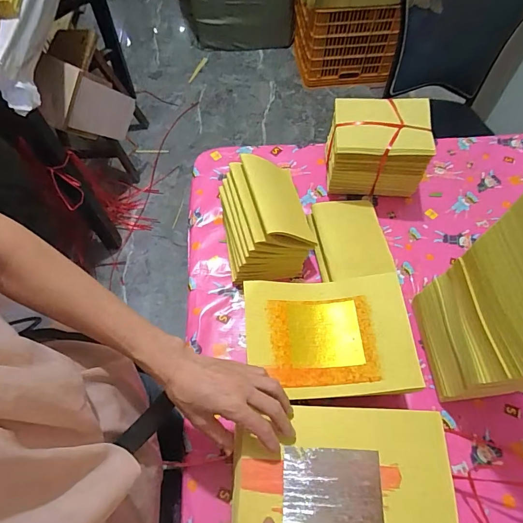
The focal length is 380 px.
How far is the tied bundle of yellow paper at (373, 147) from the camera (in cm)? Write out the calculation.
Edges: (325, 147), (435, 148)
Physical size ≈ 20.1 cm
Apparent size = √((435 − 325)² + (148 − 147)²) = 110 px
Depth = focal length × physical size / apparent size = 380 × 20.1 / 110 = 69.4 cm
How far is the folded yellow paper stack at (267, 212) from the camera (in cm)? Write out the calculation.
Edges: (241, 154), (240, 284)
Physical size ≈ 21.8 cm
Apparent size = √((241 − 240)² + (284 − 154)²) = 130 px
Depth = focal length × physical size / apparent size = 380 × 21.8 / 130 = 63.7 cm
